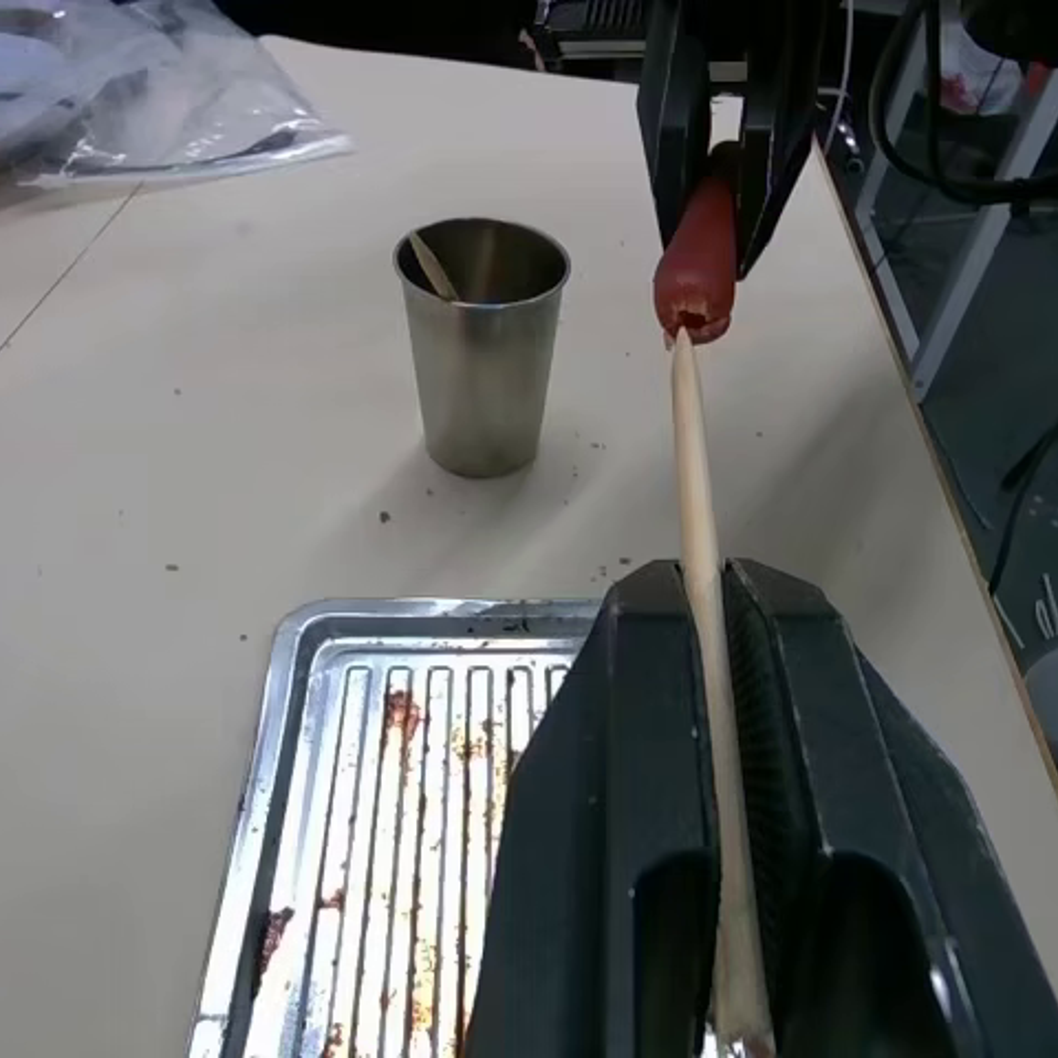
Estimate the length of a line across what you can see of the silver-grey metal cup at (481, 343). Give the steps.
Actual size ≈ 9.3 cm
Opposite edges: (481, 219), (481, 477)
Size in the image = 477 - 219 = 258 px
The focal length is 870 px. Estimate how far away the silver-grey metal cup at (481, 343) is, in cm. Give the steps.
Distance = focal length * actual size / size in the image = 870 * 9.3 / 258 = 31.4 cm
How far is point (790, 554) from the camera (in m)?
0.32
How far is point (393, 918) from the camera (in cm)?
21.0
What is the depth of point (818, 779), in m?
0.06
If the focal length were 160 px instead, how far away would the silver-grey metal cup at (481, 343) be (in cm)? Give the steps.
Distance = focal length * actual size / size in the image = 160 * 9.3 / 258 = 5.8 cm
